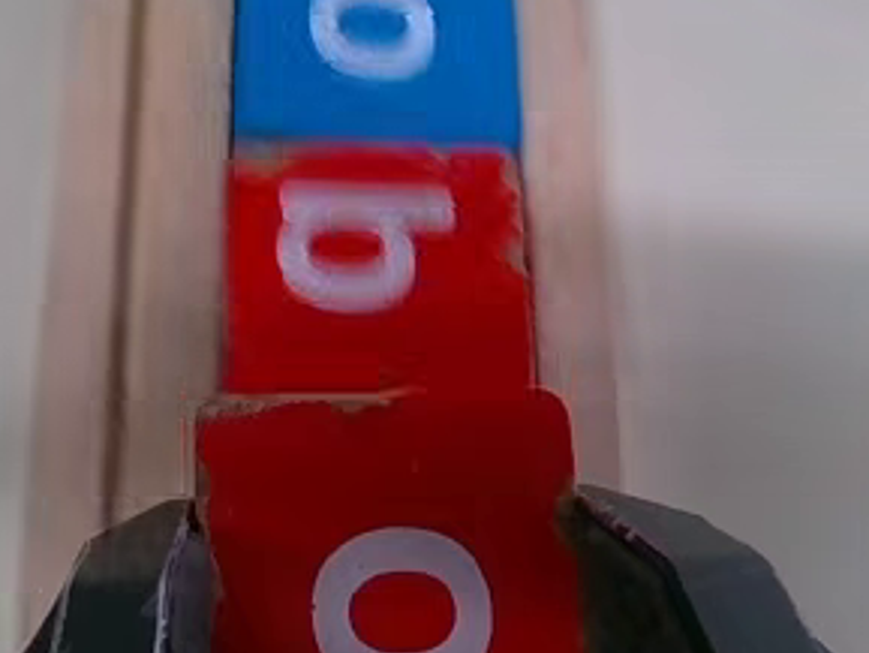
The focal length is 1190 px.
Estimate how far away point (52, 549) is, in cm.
11.3
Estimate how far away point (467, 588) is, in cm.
9.5
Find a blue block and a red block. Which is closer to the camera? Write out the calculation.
Blue block: pixel (374, 19), depth ~ 12.6 cm
Red block: pixel (398, 627), depth ~ 9.5 cm
Depths: 9.5 < 12.6
Closer to the camera: red block
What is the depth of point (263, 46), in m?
0.124
